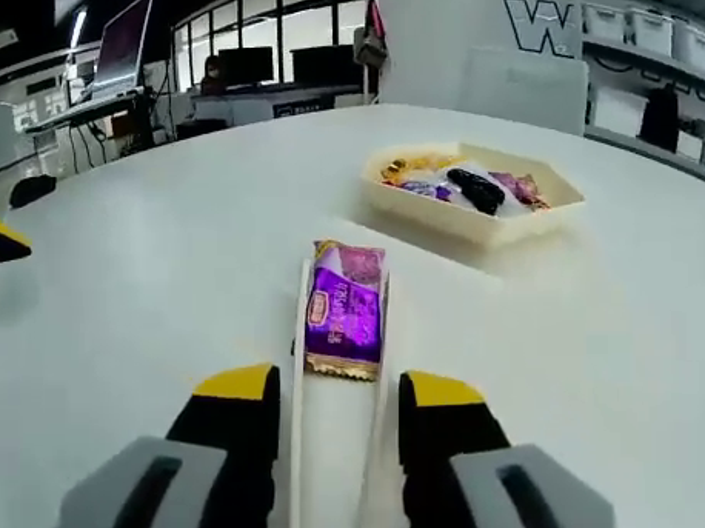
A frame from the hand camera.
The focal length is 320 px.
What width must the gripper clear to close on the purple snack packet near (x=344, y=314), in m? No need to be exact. approx. 0.03 m
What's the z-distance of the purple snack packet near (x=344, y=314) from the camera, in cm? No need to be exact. approx. 14 cm
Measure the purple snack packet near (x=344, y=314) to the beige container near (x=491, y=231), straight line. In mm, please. approx. 111 mm
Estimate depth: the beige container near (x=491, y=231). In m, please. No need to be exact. approx. 0.19 m
